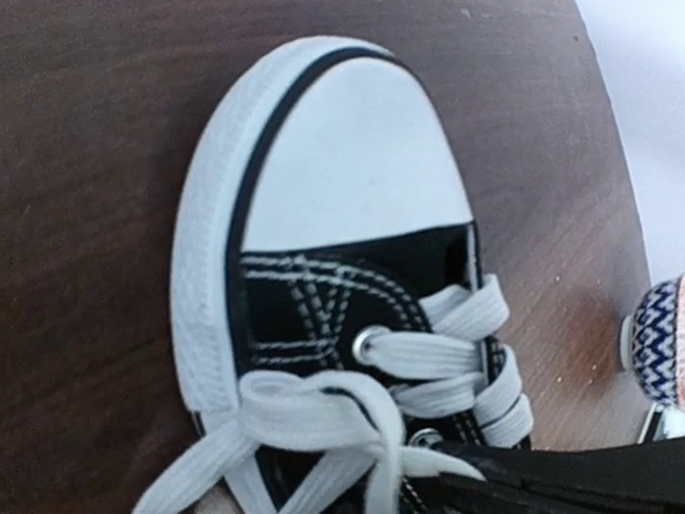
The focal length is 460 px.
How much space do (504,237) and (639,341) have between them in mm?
180

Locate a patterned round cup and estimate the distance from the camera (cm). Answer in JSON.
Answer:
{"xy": [663, 340], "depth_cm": 27.1}

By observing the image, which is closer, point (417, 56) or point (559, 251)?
point (417, 56)

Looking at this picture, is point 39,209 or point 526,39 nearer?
point 39,209

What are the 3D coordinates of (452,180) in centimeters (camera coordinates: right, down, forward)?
(2.9, -2.1, 12.1)

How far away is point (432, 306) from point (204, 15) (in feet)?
0.35

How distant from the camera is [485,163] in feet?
0.69

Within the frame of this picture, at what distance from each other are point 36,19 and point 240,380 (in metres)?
0.10

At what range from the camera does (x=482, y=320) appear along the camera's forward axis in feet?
0.36

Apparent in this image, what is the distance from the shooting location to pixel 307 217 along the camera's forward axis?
3.81 inches

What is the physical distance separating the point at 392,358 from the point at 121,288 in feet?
0.22

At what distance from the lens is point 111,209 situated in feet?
0.34

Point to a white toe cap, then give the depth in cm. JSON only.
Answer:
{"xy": [336, 148], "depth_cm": 10.0}

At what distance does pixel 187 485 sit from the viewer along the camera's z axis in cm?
8.8

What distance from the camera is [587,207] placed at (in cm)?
29.7

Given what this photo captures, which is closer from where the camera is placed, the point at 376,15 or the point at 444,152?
the point at 444,152

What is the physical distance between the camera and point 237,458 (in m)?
0.09

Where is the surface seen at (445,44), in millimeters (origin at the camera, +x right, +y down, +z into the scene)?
(48, -103, 203)

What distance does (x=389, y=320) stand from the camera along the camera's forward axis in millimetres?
103
